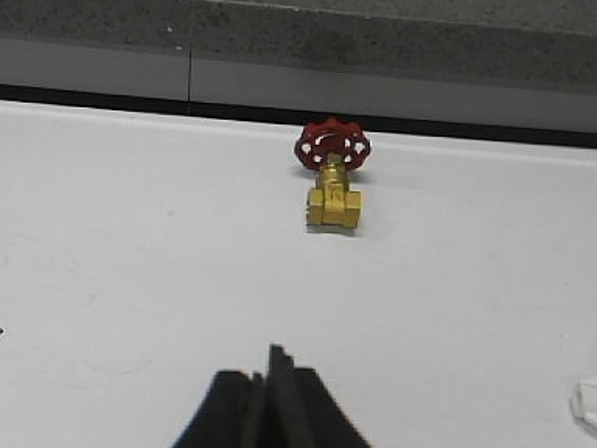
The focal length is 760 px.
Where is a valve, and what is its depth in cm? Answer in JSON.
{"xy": [331, 147], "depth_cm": 52.7}
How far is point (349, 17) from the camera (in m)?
0.53
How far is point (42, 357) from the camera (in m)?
0.41
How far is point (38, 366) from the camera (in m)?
0.40
